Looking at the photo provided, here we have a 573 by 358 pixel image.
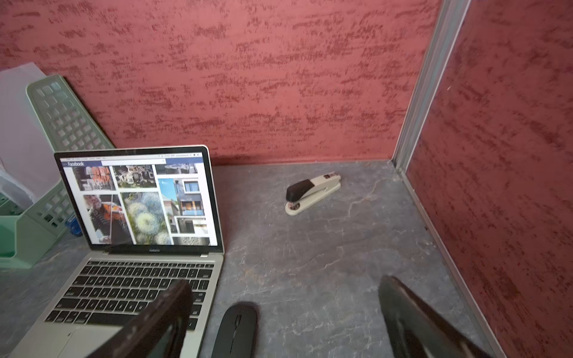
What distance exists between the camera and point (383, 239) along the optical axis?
40.0 cm

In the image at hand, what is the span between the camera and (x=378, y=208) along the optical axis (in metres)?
0.45

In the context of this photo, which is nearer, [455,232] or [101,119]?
[455,232]

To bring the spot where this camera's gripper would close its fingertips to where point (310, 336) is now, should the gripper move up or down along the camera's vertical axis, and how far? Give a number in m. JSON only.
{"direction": "down", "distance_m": 0.179}

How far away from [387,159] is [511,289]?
1.209 ft

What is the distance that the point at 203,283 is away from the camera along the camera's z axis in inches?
14.33

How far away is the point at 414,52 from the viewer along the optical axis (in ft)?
1.41

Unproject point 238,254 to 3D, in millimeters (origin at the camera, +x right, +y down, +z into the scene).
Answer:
(-89, 151, 406)

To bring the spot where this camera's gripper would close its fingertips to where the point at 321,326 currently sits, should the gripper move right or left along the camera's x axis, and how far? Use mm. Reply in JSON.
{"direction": "right", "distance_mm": 60}

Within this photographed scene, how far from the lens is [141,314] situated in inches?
2.84

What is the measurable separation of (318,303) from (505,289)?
0.28 m

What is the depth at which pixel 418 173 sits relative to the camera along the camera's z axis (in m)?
0.51

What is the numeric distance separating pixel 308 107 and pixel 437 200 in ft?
1.18

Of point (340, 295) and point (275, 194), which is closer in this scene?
point (340, 295)

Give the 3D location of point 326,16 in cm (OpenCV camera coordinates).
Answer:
(8.7, -29.3, 39.8)

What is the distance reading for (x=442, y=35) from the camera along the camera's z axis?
1.276 feet

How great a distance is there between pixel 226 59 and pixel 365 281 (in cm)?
50.9

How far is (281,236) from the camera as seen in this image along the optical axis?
1.397 ft

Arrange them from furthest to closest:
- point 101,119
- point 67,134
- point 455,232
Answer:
point 101,119 > point 67,134 > point 455,232

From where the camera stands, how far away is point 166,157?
1.154ft

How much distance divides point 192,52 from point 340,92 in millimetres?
352

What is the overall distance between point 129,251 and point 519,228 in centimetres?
67.3

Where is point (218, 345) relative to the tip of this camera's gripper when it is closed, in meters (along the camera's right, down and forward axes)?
(-0.096, 0.184, 0.199)

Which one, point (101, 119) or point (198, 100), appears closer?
point (198, 100)

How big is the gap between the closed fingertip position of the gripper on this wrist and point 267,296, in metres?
0.29

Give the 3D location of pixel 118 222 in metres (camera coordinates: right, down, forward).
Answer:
(-0.331, 0.090, 0.404)

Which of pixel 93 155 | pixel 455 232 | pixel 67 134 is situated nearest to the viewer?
pixel 93 155
